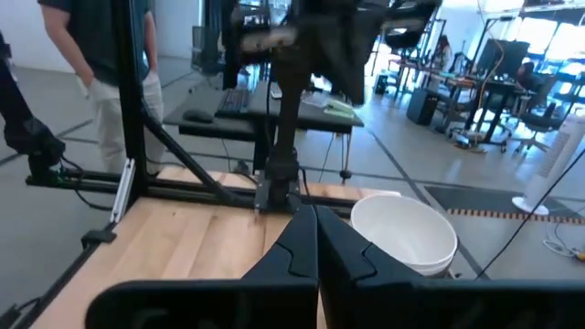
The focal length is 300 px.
Query: Is the surface at <520, 100> nearer the camera than the top white bowl near <404, 235>, or is it the reverse?
Result: top white bowl near <404, 235>
Query: Tell me which of the surface at <167, 118> and the surface at <363, 153> is more distant from the lens.
Result: surface at <363, 153>
Query: What's the z-distance of the surface at <114, 229> from the camera? [meters]
Result: 0.64
Query: Tell me which of the surface at <80, 294> and the surface at <475, 150> sits nearer to the lens.
Result: surface at <80, 294>
Query: What's the z-distance of the surface at <369, 110> from the camera? [meters]
Result: 5.32
Query: The top white bowl near <404, 235> from the surface at <80, 294>, distance? [meters]
Result: 0.54
